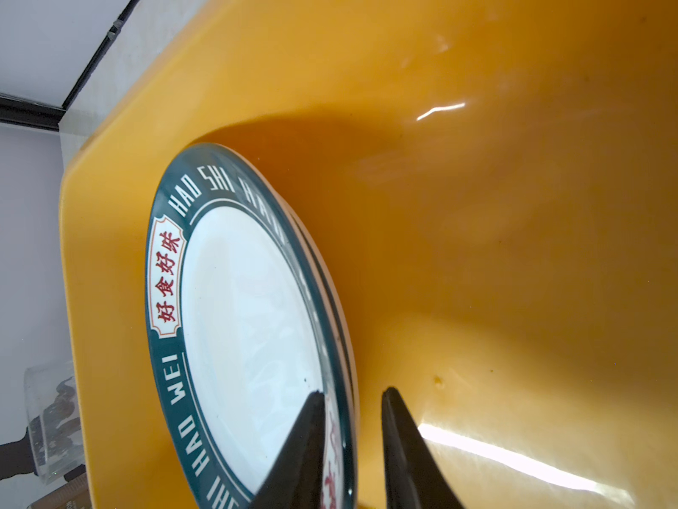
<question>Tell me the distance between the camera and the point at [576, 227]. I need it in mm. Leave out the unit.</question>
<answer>85</answer>
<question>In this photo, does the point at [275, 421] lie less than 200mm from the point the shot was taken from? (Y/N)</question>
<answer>Y</answer>
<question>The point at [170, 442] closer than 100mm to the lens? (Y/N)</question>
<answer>N</answer>
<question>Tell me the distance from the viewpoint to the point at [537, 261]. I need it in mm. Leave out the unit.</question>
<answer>93</answer>
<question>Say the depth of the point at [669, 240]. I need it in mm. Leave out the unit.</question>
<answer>73</answer>
